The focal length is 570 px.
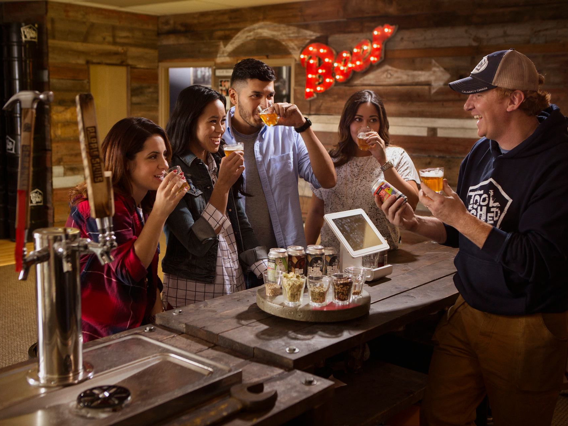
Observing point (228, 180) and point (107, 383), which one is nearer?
point (107, 383)

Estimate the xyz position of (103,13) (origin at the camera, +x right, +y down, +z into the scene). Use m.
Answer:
(-2.53, -2.78, 7.93)

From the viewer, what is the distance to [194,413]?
1377 mm

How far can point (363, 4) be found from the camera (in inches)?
254

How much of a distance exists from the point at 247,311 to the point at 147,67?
732 cm

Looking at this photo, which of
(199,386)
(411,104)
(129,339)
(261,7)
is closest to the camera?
(199,386)

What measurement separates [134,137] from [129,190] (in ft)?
0.69

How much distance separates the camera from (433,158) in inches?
241

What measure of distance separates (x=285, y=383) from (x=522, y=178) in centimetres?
109

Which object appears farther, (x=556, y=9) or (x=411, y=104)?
(x=411, y=104)

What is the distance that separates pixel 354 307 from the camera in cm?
197

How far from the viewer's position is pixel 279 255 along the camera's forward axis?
2.05 meters

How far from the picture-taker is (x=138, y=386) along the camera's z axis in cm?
145

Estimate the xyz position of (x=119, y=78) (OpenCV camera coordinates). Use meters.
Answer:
(-2.43, -1.98, 8.38)

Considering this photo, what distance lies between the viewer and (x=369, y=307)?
2.08 meters

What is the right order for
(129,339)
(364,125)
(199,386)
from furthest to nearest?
(364,125) > (129,339) > (199,386)

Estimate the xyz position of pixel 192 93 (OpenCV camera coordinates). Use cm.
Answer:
(-40, -53, 252)

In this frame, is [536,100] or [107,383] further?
[536,100]

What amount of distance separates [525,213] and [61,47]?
23.0ft

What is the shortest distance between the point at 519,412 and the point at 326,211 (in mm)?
1578

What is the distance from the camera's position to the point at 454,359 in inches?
86.5

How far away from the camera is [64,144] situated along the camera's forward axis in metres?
7.50

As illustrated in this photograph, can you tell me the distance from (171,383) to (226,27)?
7.04m
